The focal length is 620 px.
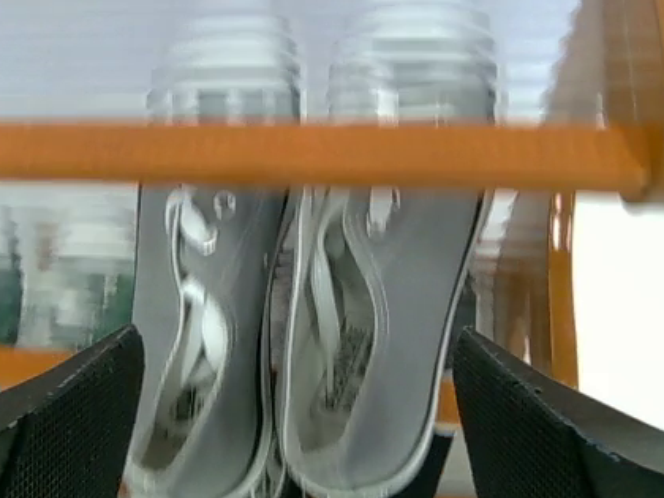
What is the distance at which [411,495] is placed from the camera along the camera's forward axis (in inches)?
13.27

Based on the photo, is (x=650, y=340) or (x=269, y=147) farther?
(x=650, y=340)

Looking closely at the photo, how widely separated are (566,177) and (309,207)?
0.10 m

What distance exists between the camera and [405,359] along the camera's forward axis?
0.23 meters

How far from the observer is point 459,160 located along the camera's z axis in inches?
6.68

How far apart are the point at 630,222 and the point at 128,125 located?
0.41 metres

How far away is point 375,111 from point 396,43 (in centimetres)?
4.0

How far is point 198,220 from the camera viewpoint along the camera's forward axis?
0.24 m

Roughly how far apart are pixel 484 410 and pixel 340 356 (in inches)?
4.14

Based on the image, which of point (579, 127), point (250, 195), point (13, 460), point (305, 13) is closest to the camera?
point (13, 460)

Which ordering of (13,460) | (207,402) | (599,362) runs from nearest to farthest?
(13,460), (207,402), (599,362)

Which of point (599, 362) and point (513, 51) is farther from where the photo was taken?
point (599, 362)

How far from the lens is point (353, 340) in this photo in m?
0.23

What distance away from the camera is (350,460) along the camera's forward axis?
233 millimetres

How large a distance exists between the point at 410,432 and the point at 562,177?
0.396 feet

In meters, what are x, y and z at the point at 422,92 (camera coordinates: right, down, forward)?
(0.038, -0.065, 0.263)

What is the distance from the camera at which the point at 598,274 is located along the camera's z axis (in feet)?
1.51

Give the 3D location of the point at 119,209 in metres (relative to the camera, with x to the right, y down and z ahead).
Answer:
(-0.138, -0.026, 0.397)

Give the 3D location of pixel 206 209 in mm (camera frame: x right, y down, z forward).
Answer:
(-50, -16, 245)

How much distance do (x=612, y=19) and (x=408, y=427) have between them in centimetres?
16.0

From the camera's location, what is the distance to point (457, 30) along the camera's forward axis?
26.6 centimetres

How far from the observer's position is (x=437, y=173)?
0.17m
